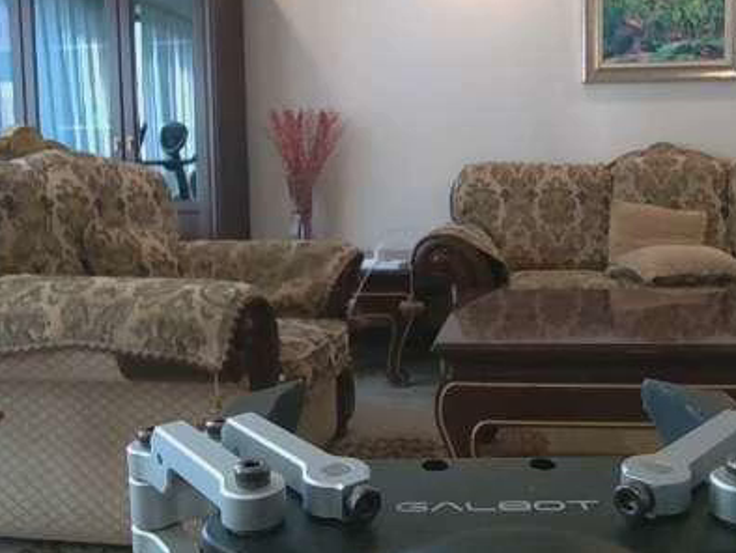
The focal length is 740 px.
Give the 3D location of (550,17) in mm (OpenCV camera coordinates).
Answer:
(939, -1336, 3660)

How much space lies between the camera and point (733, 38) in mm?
3478

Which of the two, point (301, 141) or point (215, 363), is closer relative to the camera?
point (215, 363)

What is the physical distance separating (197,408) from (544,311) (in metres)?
0.98

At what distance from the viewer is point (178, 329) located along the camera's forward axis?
1582mm

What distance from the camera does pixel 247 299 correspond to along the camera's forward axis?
5.431ft

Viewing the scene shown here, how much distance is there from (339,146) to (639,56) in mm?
1638

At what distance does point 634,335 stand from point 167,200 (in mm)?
1653

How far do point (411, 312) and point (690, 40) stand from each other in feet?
6.61

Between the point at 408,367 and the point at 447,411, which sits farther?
the point at 408,367

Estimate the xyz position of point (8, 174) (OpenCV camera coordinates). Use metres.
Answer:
(-0.891, -0.256, 1.898)

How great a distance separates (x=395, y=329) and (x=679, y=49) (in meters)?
2.04

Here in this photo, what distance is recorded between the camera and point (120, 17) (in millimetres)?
3679

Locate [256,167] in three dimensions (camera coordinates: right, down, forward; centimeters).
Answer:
(-60.4, -60.3, 408.9)

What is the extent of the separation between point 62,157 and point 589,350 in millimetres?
1535

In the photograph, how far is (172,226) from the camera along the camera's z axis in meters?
2.64

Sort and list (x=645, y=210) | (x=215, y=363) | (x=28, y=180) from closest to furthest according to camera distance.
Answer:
(x=215, y=363) < (x=28, y=180) < (x=645, y=210)

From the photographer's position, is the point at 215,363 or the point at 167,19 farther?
the point at 167,19

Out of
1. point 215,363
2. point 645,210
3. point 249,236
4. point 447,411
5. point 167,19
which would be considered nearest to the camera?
point 215,363

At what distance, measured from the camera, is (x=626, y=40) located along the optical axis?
3.59 meters

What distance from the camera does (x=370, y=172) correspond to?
155.44 inches

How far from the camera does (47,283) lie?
1728mm

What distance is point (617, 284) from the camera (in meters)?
2.97
